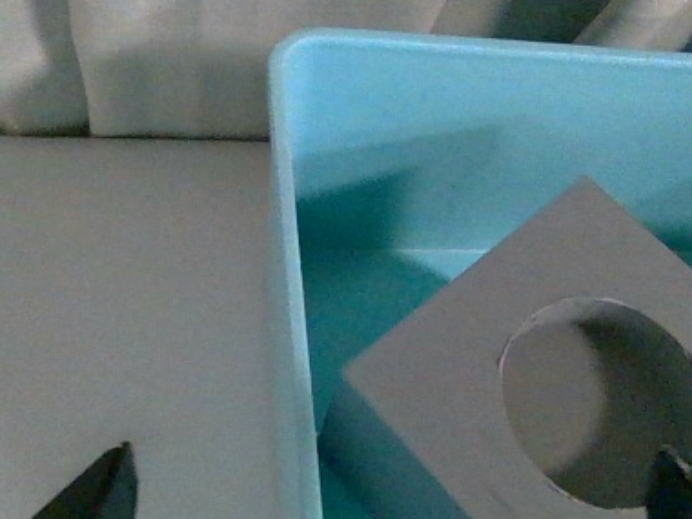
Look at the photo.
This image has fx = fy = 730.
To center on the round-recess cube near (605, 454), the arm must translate right.
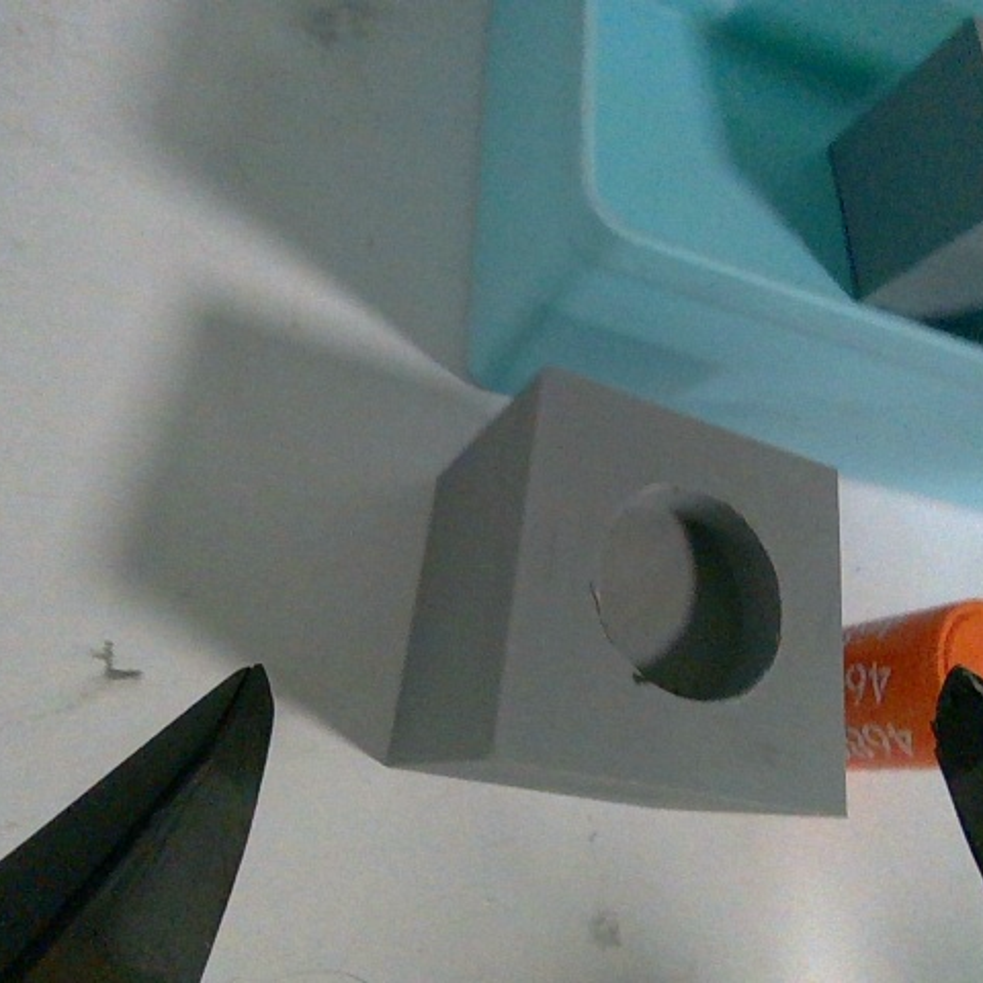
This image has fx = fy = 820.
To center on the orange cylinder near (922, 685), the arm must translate right.
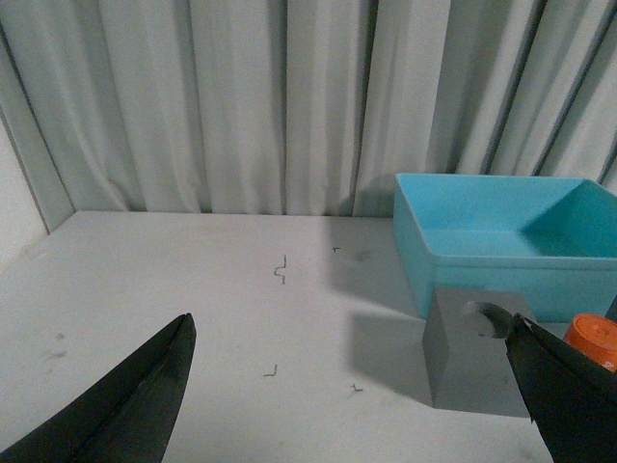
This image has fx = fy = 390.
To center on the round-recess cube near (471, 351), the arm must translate right.
